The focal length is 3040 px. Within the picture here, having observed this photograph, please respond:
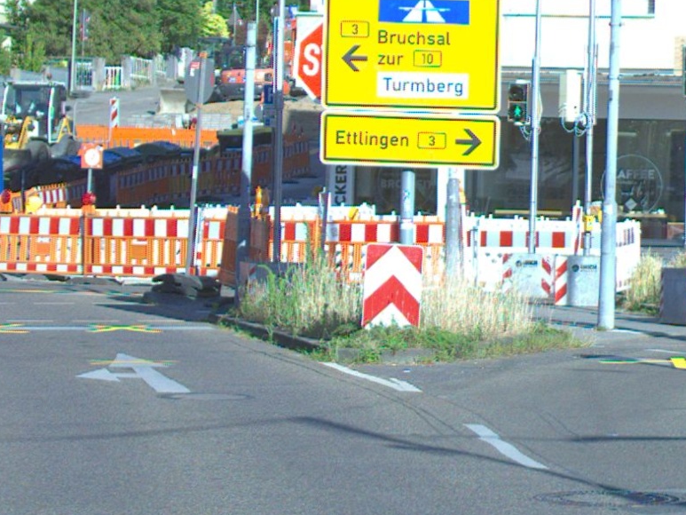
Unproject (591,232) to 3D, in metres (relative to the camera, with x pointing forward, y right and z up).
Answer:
(45.37, 3.72, 0.38)

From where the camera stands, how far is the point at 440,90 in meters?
29.1

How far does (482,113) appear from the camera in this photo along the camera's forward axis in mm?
29094

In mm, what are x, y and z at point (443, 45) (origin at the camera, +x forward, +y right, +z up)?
(29081, 962, 2012)

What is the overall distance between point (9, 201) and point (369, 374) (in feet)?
115

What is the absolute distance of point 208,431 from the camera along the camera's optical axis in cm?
1907

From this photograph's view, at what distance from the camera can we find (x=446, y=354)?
87.0ft

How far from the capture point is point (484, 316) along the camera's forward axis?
1094 inches

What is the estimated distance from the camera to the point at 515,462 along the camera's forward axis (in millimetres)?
17189

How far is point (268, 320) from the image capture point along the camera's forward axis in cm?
3125

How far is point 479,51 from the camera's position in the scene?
29.1m

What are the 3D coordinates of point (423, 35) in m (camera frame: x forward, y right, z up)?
(29.09, 0.77, 2.10)

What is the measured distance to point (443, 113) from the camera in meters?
29.1
